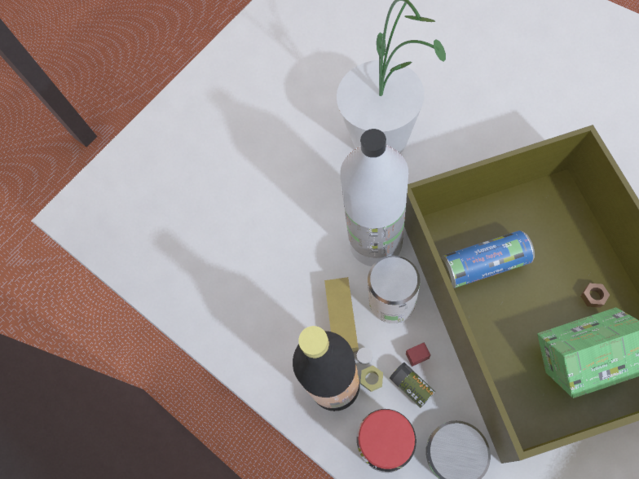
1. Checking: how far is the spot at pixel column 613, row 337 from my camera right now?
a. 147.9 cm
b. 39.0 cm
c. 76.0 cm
c.
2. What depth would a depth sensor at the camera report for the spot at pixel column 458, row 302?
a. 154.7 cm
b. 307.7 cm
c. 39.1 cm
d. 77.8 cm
d.
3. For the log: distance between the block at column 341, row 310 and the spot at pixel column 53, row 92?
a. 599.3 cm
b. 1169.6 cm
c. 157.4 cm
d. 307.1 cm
c.
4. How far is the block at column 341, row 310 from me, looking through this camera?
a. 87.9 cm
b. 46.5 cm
a.
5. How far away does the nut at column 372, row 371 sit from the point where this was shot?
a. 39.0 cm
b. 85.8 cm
b.
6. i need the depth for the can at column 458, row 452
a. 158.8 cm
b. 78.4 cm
b.
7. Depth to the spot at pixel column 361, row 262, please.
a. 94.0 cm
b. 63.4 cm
a.
